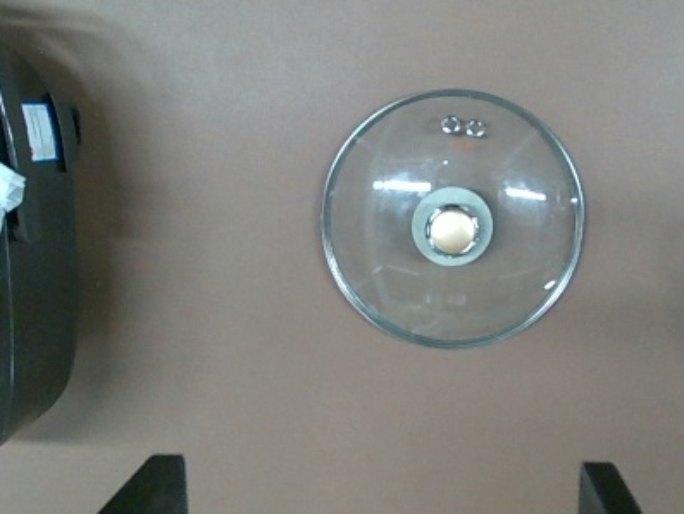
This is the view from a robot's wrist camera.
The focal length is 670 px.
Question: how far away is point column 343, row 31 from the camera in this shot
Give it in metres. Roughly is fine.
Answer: 0.59 m

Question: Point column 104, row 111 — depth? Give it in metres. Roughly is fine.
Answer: 0.63 m

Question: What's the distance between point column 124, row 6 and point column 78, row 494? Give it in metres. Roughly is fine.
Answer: 0.48 m

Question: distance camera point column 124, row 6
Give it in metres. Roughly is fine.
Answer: 0.61 m

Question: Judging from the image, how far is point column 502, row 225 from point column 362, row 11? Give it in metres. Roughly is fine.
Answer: 0.23 m

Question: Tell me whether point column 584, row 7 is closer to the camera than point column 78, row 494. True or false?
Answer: True

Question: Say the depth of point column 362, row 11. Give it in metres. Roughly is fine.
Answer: 0.58 m

